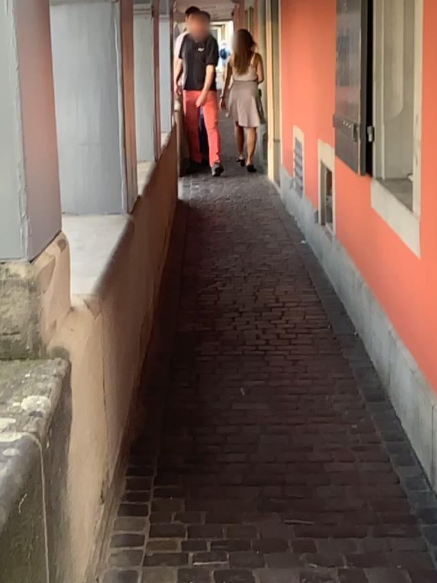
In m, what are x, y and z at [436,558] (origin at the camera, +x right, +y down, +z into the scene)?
(0.58, 0.71, 2.89)

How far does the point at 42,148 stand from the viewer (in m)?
2.37

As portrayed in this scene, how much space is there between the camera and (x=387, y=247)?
14.0 feet

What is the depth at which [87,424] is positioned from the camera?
277 cm

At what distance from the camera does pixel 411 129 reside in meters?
3.88

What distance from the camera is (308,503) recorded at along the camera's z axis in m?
3.24

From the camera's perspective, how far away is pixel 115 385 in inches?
155

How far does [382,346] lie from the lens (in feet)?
14.4

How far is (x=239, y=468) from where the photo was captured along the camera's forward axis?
3516 millimetres

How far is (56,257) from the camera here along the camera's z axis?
8.80ft
